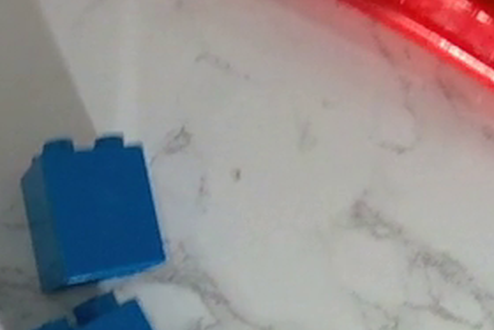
The estimated width of the blue lego at <96, 209> is 4.0 cm.
The blue lego at <96, 209> has a depth from the camera of 20.4 cm.
